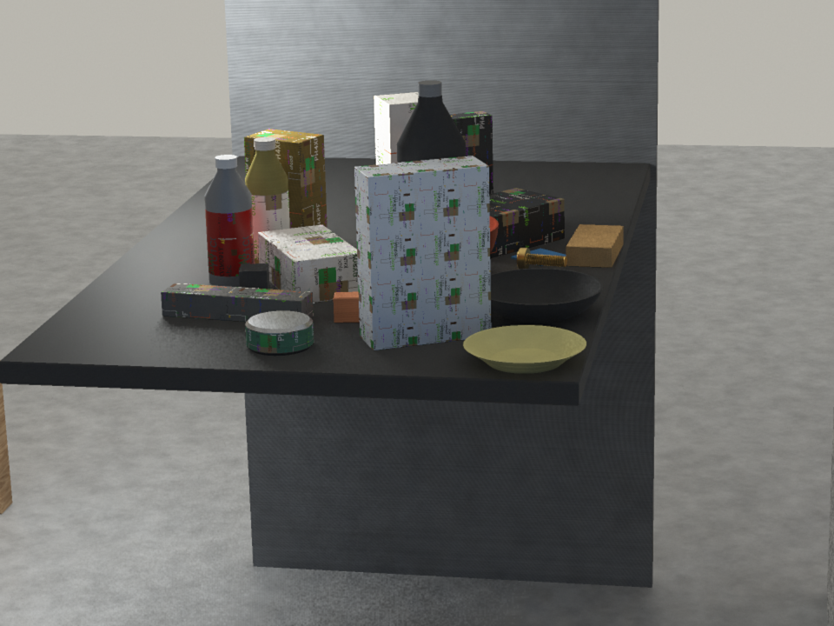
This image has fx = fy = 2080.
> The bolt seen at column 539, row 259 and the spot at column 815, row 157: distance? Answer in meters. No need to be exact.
About 4.3 m, straight-line.
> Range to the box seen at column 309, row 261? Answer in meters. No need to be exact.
2.8 m.
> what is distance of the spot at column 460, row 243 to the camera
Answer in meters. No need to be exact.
I'd estimate 2.6 m.
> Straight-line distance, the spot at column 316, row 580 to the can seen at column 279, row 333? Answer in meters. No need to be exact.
Somewhere around 1.4 m.
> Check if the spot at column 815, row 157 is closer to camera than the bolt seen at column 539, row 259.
no
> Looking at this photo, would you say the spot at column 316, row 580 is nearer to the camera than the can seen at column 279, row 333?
no
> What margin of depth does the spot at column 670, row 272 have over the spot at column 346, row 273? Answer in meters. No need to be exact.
by 2.9 m
